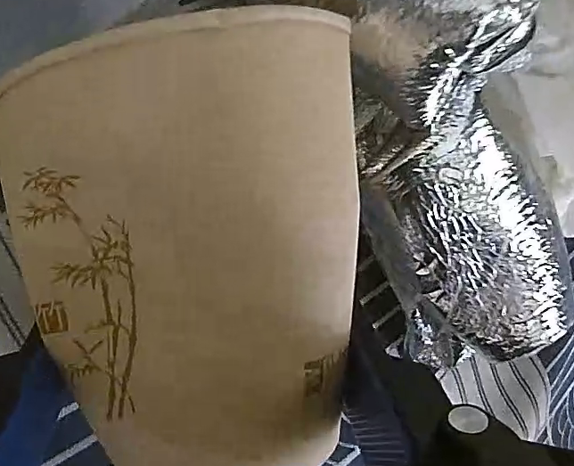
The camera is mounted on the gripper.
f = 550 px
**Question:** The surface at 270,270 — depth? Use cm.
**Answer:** 8.8 centimetres, roughly.

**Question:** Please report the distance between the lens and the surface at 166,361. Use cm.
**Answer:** Estimated at 8.9 centimetres.

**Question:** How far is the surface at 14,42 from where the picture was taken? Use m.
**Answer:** Somewhere near 0.125 metres.

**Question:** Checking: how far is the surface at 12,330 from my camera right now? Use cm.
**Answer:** 12.6 centimetres, roughly.

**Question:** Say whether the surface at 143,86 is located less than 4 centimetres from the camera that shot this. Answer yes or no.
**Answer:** No.

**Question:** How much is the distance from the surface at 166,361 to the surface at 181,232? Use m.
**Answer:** They're about 0.023 metres apart.

